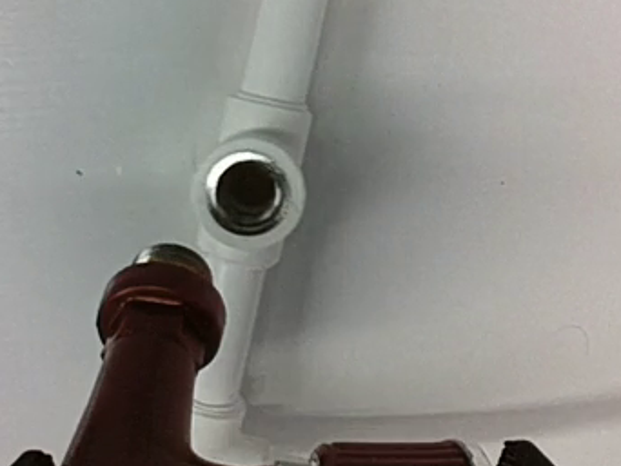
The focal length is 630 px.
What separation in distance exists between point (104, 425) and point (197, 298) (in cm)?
3.8

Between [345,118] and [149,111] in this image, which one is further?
[345,118]

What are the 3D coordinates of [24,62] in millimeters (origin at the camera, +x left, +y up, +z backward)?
(107, 63, -211)

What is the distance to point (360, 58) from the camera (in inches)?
10.52

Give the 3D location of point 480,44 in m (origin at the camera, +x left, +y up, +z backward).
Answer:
(-0.085, 0.091, -0.291)

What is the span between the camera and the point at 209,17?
0.771 feet

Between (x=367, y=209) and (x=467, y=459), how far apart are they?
20.8 cm

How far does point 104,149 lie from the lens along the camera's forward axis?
0.765ft

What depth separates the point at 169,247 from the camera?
0.448 ft

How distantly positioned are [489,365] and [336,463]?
29.0cm

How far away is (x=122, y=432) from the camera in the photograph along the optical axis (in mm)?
92

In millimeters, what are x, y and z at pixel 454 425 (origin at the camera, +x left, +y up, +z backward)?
(-86, -115, -356)

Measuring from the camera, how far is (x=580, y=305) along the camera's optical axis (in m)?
0.375

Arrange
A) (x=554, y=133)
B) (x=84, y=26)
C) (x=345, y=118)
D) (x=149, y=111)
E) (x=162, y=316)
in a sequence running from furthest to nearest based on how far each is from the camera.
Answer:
(x=554, y=133), (x=345, y=118), (x=149, y=111), (x=84, y=26), (x=162, y=316)

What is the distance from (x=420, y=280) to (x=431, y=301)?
16mm

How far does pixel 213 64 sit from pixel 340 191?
81 millimetres

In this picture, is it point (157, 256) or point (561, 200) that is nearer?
point (157, 256)

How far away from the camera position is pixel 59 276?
239mm

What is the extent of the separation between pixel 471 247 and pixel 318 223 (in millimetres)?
91

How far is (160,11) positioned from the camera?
0.227 meters

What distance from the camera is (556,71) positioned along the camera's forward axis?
1.040 feet

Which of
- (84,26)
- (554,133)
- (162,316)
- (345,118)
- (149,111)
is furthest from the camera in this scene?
(554,133)

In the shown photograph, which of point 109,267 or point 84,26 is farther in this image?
point 109,267
